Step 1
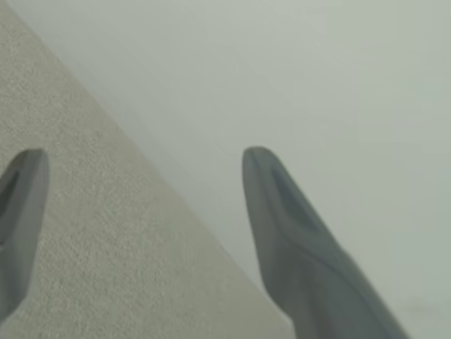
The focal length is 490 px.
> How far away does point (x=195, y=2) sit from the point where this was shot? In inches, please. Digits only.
22.9
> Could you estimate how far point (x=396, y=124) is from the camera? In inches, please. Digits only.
27.1
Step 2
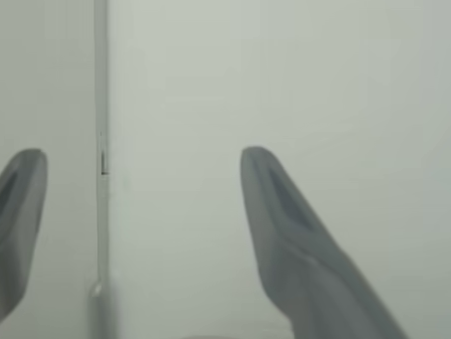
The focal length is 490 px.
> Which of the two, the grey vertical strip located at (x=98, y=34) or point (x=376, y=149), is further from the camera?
grey vertical strip located at (x=98, y=34)
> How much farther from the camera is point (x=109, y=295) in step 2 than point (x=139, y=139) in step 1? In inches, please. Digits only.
7.7
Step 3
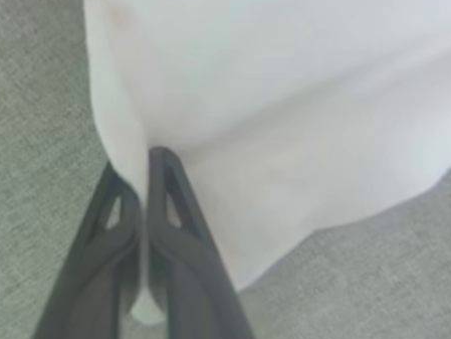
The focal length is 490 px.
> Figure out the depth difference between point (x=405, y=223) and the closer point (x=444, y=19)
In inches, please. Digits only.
0.9
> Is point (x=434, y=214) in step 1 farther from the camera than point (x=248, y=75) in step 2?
Yep.
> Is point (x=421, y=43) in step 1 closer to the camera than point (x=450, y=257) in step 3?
Nope.
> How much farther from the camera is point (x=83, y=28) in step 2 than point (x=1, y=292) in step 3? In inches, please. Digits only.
22.7
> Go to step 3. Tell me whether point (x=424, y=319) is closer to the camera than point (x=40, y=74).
Nope.
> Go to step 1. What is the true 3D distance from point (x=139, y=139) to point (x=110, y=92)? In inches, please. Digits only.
3.2
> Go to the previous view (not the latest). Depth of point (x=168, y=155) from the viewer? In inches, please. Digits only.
29.9
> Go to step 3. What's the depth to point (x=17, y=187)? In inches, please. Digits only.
4.8
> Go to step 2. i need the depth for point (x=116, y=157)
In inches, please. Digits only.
31.5
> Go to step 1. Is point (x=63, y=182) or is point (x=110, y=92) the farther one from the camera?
point (x=110, y=92)
